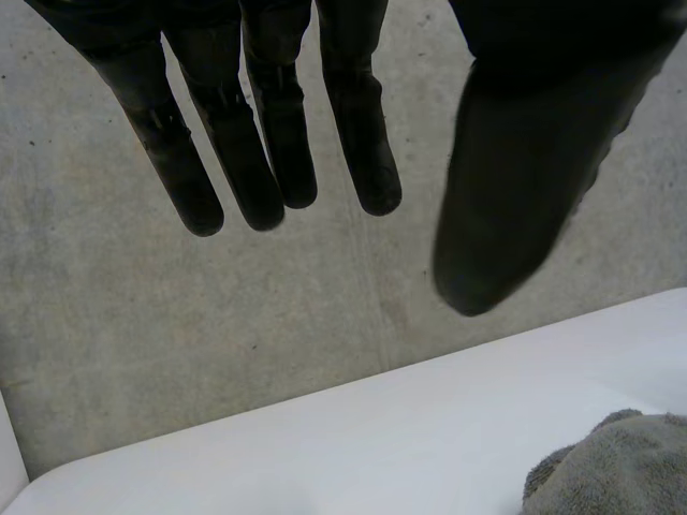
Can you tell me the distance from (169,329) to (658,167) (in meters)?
0.949

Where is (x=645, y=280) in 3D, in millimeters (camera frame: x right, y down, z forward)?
(601, 39, 834)

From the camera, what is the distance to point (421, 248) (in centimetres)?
72.9

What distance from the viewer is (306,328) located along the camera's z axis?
2.287 feet

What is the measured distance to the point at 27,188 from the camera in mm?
596

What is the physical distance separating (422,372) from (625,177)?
54.9cm

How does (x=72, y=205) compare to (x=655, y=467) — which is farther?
(x=72, y=205)

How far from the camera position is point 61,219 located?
1.996 feet

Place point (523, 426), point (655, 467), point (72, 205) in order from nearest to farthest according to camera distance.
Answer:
point (655, 467) < point (523, 426) < point (72, 205)

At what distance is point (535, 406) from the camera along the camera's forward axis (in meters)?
0.538

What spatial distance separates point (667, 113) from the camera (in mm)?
812

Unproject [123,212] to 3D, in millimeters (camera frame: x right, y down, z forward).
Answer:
(-329, -72, 626)

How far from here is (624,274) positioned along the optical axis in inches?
32.35

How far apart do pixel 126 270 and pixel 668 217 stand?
1.001 metres

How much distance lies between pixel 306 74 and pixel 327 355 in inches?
18.06

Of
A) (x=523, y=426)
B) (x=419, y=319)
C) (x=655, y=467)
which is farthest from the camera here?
(x=419, y=319)

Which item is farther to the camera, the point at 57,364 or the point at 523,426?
the point at 57,364

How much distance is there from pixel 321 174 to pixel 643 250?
657 mm

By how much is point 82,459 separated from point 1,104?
528 mm

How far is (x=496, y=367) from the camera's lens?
2.173ft

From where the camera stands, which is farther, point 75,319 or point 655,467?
point 75,319

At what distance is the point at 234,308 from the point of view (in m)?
0.670

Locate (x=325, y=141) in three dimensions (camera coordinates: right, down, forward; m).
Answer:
(-0.030, -0.194, 0.681)
